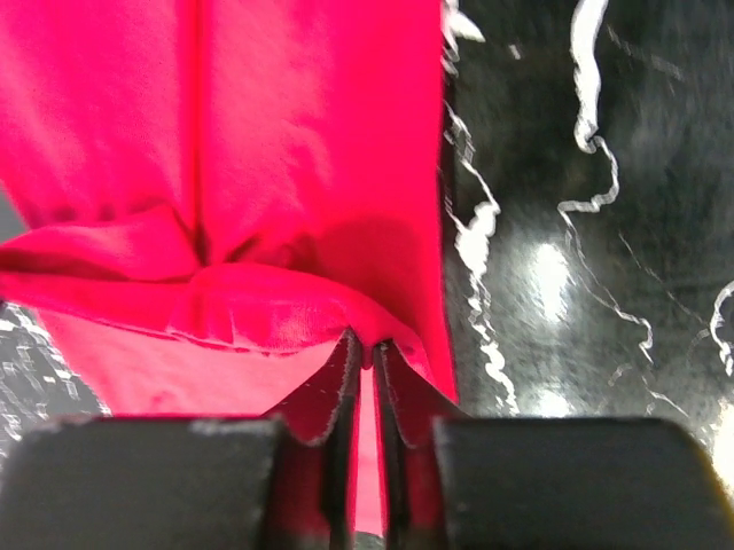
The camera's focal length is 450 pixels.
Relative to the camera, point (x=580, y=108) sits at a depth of 5 in.
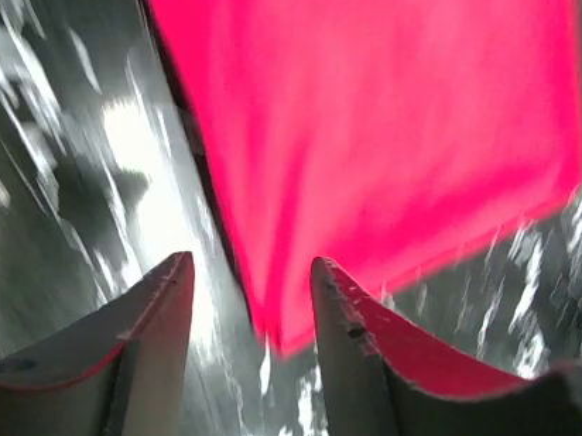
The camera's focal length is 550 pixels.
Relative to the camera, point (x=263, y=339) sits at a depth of 11 in.
